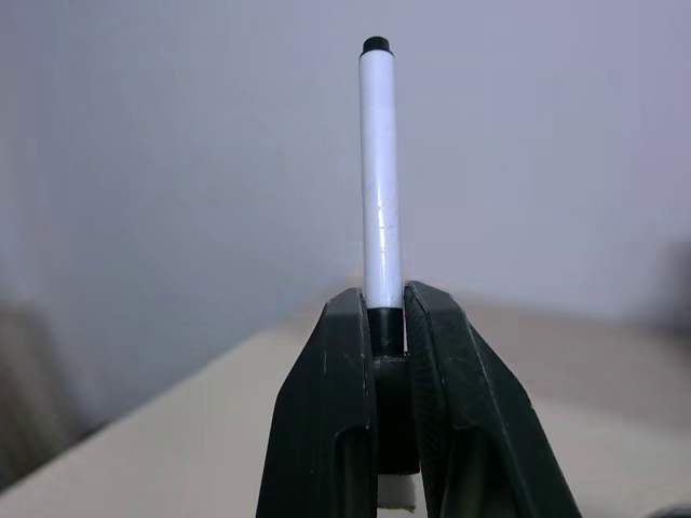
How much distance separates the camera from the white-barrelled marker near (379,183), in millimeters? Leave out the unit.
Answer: 104
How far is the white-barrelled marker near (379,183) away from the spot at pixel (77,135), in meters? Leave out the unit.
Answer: 0.953
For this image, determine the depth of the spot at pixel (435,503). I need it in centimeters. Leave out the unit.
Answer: 6.5
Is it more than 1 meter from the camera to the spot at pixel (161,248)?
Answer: no
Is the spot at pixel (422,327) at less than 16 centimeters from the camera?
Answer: yes
